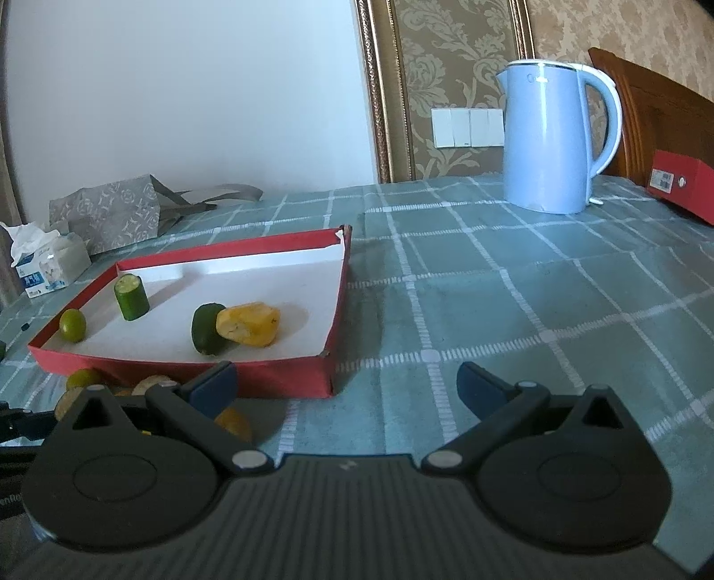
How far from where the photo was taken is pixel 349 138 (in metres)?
0.752

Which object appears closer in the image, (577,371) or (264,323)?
(577,371)

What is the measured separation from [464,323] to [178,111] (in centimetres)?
83.8

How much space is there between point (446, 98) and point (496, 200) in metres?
0.305

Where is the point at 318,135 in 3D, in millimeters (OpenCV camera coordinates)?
(-69, -356, 748)

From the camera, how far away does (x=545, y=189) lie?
0.415m

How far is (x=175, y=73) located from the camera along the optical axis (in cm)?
64.6

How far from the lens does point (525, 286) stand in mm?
270

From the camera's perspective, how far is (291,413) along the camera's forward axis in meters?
0.187

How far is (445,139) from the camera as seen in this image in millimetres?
668

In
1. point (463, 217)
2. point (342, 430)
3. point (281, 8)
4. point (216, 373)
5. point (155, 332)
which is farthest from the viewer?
point (281, 8)

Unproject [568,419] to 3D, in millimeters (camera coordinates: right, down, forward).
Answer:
(52, 32, 61)

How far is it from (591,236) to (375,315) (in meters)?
0.314

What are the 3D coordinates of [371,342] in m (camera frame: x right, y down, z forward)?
(0.018, 0.042, 0.236)

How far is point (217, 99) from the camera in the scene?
2.270ft

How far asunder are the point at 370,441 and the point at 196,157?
826 mm

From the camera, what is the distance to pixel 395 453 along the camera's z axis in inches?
6.09

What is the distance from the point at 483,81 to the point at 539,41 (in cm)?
24.6

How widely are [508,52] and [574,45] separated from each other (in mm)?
273

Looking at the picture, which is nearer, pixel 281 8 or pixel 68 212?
pixel 68 212

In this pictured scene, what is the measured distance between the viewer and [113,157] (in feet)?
2.408

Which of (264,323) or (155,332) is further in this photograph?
(155,332)

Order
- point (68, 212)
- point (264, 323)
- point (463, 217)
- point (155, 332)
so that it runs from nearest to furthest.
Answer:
point (264, 323) → point (155, 332) → point (463, 217) → point (68, 212)
